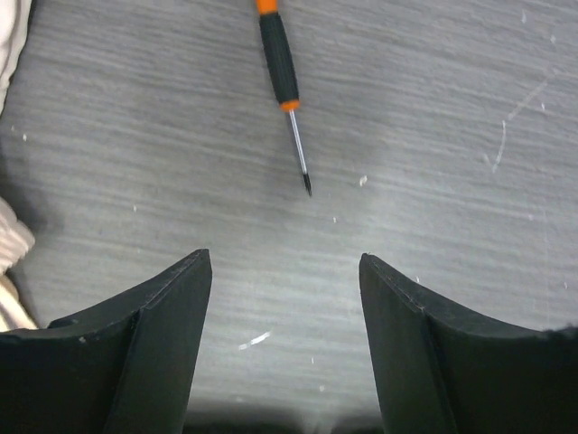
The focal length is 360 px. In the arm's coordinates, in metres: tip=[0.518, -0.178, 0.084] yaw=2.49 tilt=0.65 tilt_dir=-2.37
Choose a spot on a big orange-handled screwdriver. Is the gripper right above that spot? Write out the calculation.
Big orange-handled screwdriver: at (275, 44)
Spot straight below the gripper: (274, 222)
Offset right in the picture: about 0.000 m
Offset up in the picture: about 0.094 m
Picture right, in the arm's axes = (cos(yaw), sin(yaw)) = (cos(2.49), sin(2.49)) = (-0.795, 0.606)
Picture up, in the arm's axes = (-sin(yaw), cos(yaw)) = (-0.606, -0.795)
Move = offset right * picture right + offset up * picture up = 0.000 * (-0.795, 0.606) + 0.094 * (-0.606, -0.795) = (-0.057, -0.075) m
Target = tip + move = (0.518, -0.178) + (-0.057, -0.075) = (0.461, -0.253) m
Length of the move = sqrt((-0.057)^2 + (-0.075)^2) = 0.094 m
Lined up (within 0.02 m)? 0.094 >= 0.02, so no
